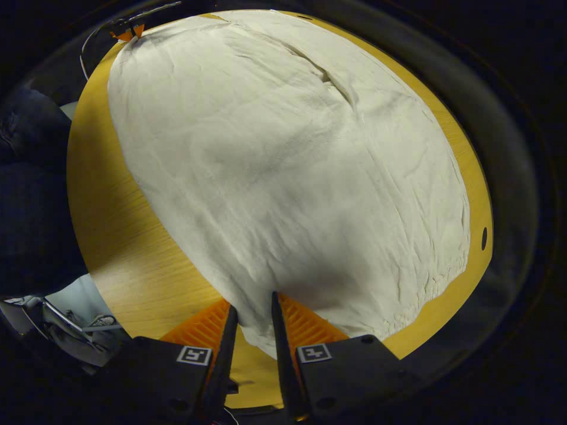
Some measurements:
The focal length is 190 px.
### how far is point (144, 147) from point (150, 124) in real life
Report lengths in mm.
Around 26 millimetres

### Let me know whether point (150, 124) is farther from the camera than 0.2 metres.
No

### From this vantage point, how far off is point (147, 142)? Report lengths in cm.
Around 11.7 centimetres

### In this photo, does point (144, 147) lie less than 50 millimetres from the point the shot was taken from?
No

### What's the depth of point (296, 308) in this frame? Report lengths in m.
Around 0.110 metres

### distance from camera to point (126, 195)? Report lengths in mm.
Around 113 millimetres

